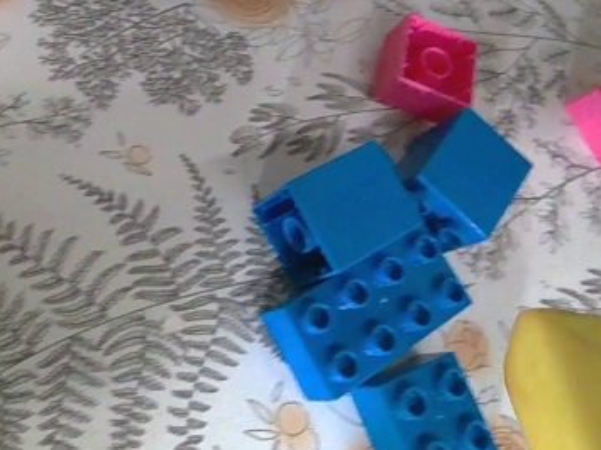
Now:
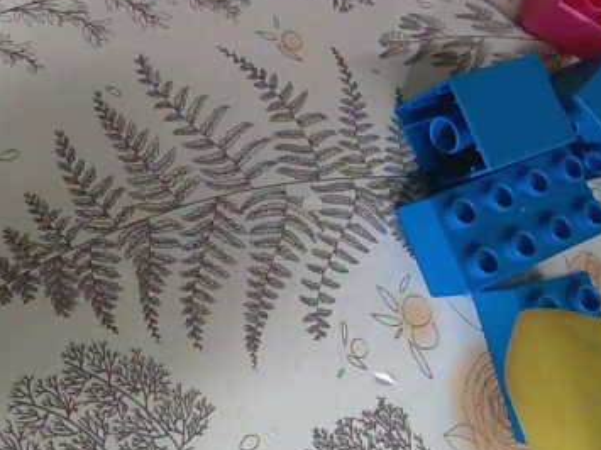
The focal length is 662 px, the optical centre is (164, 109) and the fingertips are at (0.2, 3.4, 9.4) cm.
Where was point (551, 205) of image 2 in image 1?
[410, 289]
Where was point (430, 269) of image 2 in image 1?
[301, 373]
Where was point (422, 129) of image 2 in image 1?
[278, 228]
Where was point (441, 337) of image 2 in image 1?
[320, 441]
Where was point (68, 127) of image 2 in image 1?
out of view
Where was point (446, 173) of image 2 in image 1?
[307, 269]
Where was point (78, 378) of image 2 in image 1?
out of view
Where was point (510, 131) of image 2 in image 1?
[353, 227]
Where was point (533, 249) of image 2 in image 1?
[393, 342]
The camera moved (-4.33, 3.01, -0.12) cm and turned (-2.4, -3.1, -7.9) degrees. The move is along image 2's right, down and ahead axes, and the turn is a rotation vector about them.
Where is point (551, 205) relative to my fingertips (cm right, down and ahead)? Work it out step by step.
In image 1: (410, 289)
Lens distortion: small
Without the rotation = (410, 289) rotated by (2.4, 3.1, 7.9) degrees = (423, 298)
Disparity in x = 423 − 551 = -128 px
Pixels from centre = 423 − 164 = 259 px
Depth = (focal length × move right − pixels from centre × move ahead) ÷ disparity = (662 × (-4.33) − 259 × (-0.12)) ÷ (-128) = (-2866.46 − (-31.08)) ÷ (-128) = -2835.38 ÷ (-128) = 22.2 cm
Right of the camera = (x − centre x) × depth ÷ focal length = (551 − 164) × 22.2 ÷ 662 = 13.0 cm
Down from the camera = (y − centre y) × depth ÷ focal length = (205 − 109) × 22.2 ÷ 662 = 3.2 cm
From the fingertips = (right, down, depth) − fingertips = (13.0, 3.2, 22.2) − (0.2, 3.4, 9.4) = (12.8, -0.2, 12.8) cm
Would the fingertips close on that exact spot? no
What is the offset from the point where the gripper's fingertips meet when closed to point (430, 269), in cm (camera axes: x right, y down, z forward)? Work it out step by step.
In image 1: (301, 373)
Lens distortion: small
Without the rotation = (301, 373) rotated by (2.4, 3.1, 7.9) degrees = (300, 363)
Disparity in x = 300 − 430 = -130 px
Pixels from centre = 300 − 164 = 136 px
Depth = (focal length × move right − pixels from centre × move ahead) ÷ disparity = (662 × (-4.33) − 136 × (-0.12)) ÷ (-130) = (-2866.46 − (-16.32)) ÷ (-130) = -2850.14 ÷ (-130) = 21.9 cm
Right of the camera = (x − centre x) × depth ÷ focal length = (430 − 164) × 21.9 ÷ 662 = 8.8 cm
Down from the camera = (y − centre y) × depth ÷ focal length = (269 − 109) × 21.9 ÷ 662 = 5.3 cm
From the fingertips = (right, down, depth) − fingertips = (8.8, 5.3, 21.9) − (0.2, 3.4, 9.4) = (8.6, 1.9, 12.5) cm
Would the fingertips close on that exact spot? no
